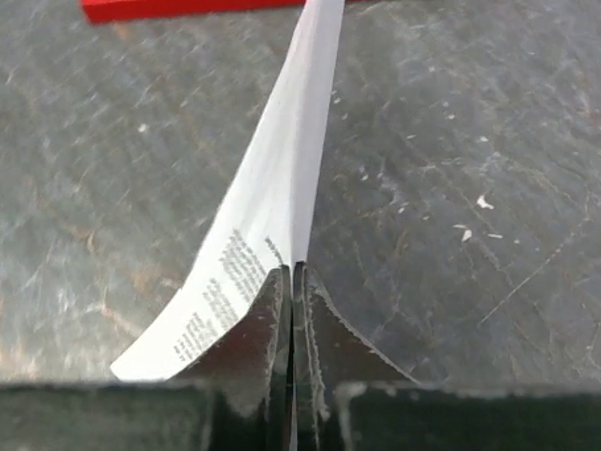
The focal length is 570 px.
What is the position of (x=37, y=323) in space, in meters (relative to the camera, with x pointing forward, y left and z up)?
(0.333, 0.153, -0.057)

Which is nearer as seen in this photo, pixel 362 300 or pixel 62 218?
pixel 362 300

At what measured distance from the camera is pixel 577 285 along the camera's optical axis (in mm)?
336

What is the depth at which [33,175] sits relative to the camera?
1.213 feet

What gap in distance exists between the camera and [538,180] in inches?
14.27

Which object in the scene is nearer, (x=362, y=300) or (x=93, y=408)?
(x=93, y=408)

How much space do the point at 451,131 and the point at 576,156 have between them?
82 millimetres

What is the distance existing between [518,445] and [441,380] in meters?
0.30

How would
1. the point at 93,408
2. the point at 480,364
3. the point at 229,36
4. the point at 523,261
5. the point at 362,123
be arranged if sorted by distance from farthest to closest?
the point at 229,36
the point at 362,123
the point at 523,261
the point at 480,364
the point at 93,408

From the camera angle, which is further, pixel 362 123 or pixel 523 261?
pixel 362 123

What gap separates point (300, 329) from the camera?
0.341ft

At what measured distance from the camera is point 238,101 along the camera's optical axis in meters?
0.39

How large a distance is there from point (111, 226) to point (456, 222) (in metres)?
0.21

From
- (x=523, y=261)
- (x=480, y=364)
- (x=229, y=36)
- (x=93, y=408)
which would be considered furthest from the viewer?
(x=229, y=36)

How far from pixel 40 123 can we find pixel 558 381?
1.186 feet

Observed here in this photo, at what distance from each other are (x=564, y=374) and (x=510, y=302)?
0.05m

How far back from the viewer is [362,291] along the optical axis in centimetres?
33.7

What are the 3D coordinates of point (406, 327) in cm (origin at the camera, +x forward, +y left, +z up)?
(32.8, -6.1, -5.8)

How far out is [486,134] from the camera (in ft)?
1.23

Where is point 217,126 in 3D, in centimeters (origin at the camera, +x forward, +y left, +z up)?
(38.1, 5.6, 6.6)

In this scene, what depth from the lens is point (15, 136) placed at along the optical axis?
38.1 centimetres

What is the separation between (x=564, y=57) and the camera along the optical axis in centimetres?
39.9

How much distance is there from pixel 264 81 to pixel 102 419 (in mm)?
379
